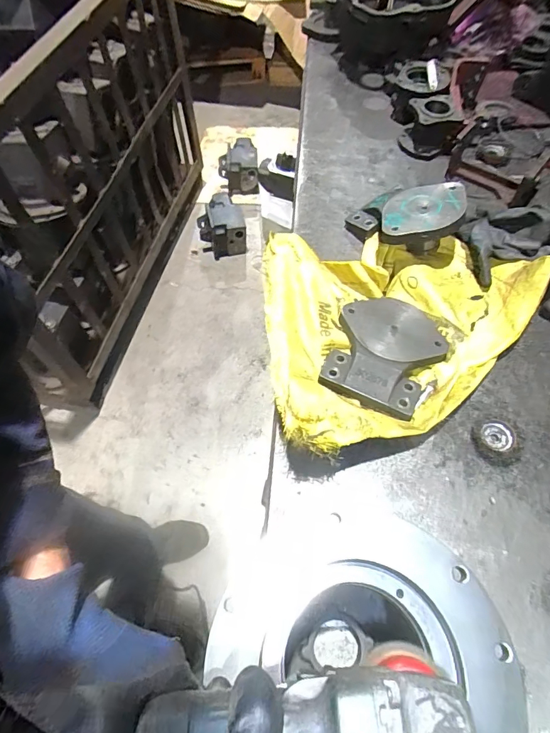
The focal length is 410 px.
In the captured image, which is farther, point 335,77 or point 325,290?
point 335,77

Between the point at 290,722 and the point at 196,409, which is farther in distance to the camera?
the point at 196,409

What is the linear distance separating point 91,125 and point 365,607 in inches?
53.46

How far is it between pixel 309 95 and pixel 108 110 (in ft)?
2.089

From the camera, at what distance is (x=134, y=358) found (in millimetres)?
1535

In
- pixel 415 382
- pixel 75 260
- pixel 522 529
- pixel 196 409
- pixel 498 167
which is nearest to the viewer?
pixel 522 529

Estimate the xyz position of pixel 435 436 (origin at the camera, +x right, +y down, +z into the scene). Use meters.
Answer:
(0.233, 0.102, 0.599)

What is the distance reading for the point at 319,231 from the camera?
2.707 ft

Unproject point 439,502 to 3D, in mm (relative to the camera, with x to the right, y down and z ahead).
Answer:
(219, 181, 549)

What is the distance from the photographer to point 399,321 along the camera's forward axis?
661mm

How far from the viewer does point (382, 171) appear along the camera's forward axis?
35.38 inches

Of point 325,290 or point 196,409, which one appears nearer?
point 325,290

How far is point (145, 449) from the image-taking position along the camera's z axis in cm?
134.1

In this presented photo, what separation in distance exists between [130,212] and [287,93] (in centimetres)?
165.1

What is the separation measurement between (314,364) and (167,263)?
4.421 ft

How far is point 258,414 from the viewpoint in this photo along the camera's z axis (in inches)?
54.92

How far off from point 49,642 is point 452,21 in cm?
125.3

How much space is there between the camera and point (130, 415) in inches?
55.36

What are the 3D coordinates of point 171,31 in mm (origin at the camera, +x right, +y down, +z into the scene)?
(-400, -1292, 1589)

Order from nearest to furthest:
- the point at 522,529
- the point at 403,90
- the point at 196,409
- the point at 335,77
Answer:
the point at 522,529 → the point at 403,90 → the point at 335,77 → the point at 196,409

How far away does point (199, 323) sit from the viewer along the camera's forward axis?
5.320 feet

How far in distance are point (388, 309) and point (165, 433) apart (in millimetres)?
941

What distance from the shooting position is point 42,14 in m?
1.163
